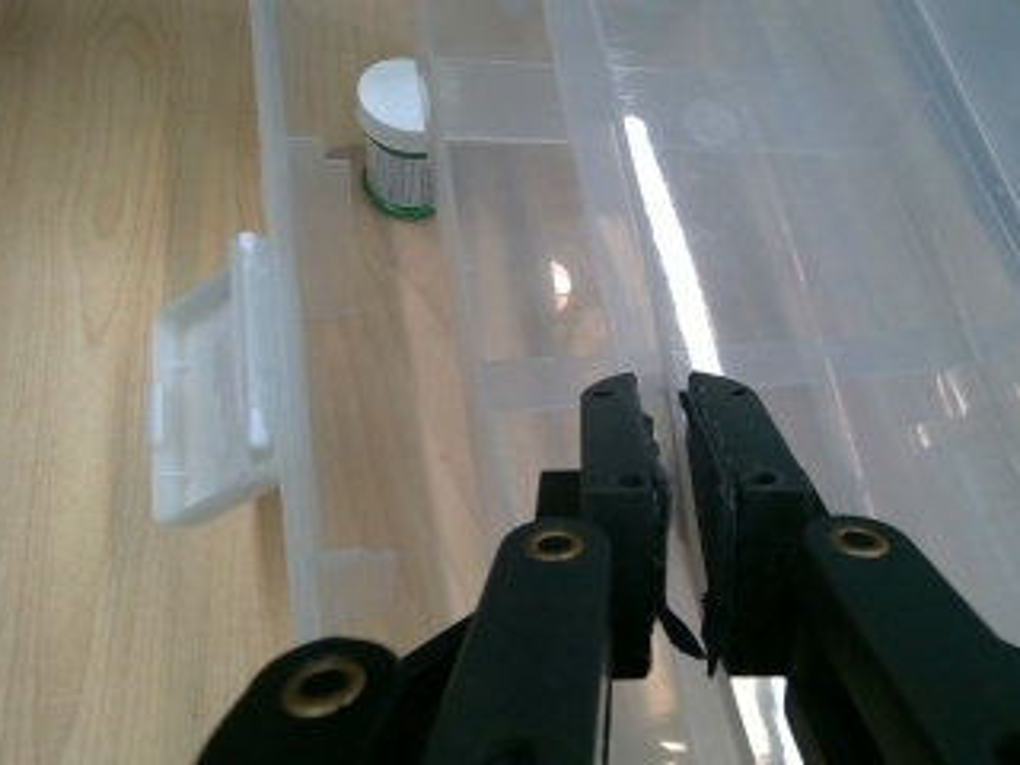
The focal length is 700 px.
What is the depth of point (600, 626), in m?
0.061
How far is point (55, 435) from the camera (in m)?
0.240
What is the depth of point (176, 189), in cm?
29.2
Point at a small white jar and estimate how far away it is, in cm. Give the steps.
Pixel: (396, 176)
Edge pixels: (387, 62), (401, 215)
Apparent size = sqrt((401 - 387)^2 + (215 - 62)^2) = 154 px
True size ≈ 6.4 cm
Depth = focal length * true size / apparent size = 700 * 6.4 / 154 = 29.1 cm
